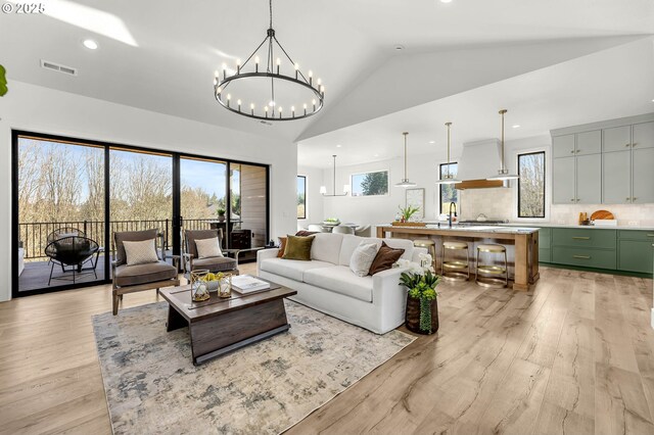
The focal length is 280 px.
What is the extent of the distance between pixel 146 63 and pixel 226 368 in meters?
4.27

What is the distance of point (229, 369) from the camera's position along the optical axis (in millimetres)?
2207

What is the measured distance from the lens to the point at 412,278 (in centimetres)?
292

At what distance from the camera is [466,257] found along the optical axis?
5.22m

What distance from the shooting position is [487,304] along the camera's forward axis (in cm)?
369

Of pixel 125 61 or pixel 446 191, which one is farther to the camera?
pixel 446 191

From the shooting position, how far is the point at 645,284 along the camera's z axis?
14.8 feet

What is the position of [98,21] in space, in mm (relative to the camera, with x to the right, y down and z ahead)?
(-2700, -2314, 3357)

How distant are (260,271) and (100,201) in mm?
2980

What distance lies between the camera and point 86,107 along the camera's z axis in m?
4.45

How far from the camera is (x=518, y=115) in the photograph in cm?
502

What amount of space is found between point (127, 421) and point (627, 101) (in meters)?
7.12

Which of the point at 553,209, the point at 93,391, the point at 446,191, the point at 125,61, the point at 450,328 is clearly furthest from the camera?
the point at 446,191

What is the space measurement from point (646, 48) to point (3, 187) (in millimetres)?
8010

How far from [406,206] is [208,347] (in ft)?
24.0

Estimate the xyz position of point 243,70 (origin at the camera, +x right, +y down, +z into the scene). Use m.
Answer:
(-1.33, -2.35, 4.55)

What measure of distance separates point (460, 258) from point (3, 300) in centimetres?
706

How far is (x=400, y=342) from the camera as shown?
263 centimetres

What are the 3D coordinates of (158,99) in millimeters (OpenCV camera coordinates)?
(-2858, -2007, 4828)

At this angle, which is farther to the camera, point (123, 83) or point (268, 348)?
point (123, 83)

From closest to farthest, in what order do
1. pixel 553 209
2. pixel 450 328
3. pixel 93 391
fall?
1. pixel 93 391
2. pixel 450 328
3. pixel 553 209

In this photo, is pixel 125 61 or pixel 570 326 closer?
pixel 570 326

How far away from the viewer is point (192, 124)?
18.3 ft
